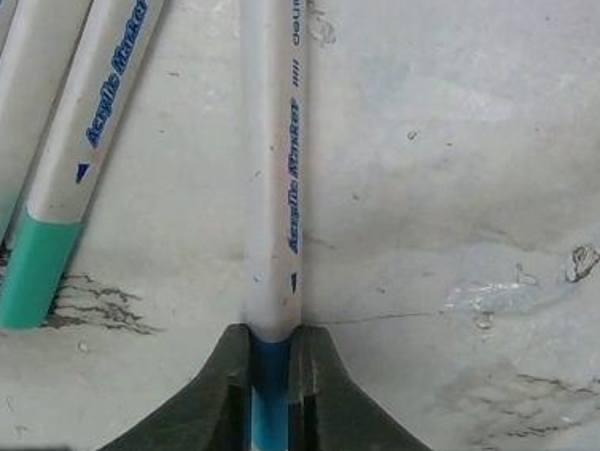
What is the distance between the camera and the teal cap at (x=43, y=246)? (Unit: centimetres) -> about 14.2 centimetres
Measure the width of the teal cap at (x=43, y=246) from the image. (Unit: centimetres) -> about 1.2 centimetres
